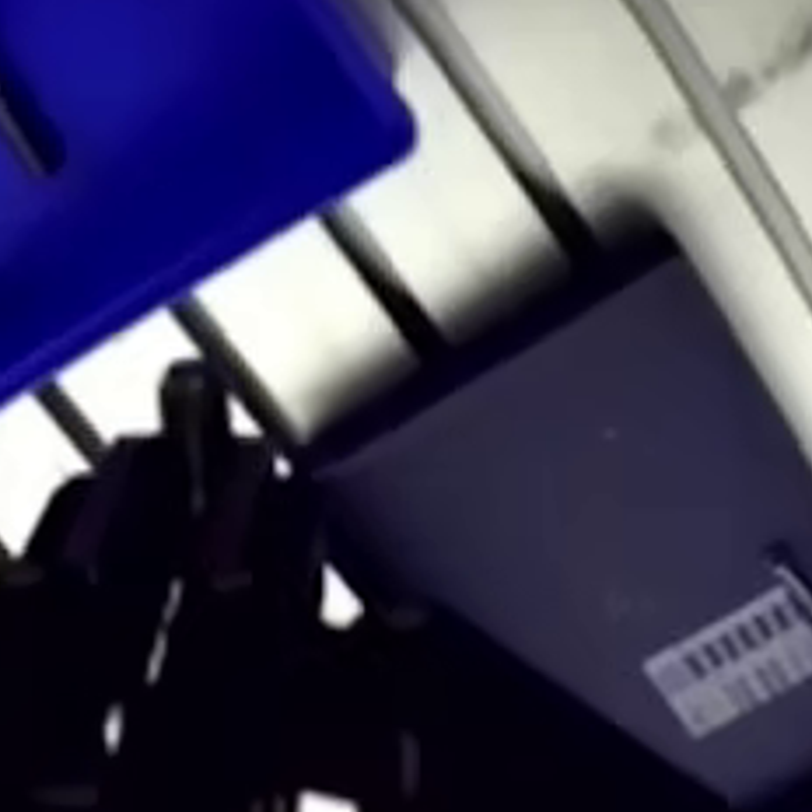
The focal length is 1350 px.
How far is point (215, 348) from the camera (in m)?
0.375
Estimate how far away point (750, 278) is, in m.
0.366
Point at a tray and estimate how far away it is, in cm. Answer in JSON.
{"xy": [673, 554], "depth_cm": 38.8}
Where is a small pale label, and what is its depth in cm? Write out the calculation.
Position in the image: (743, 649)
Edge pixels: (668, 705), (810, 623)
Apparent size = sqrt((810 - 668)**2 + (705 - 623)**2) = 164 px
Physical size ~ 5.1 cm
Depth = focal length * physical size / apparent size = 1350 * 5.1 / 164 = 42.0 cm
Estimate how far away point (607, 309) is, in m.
0.335
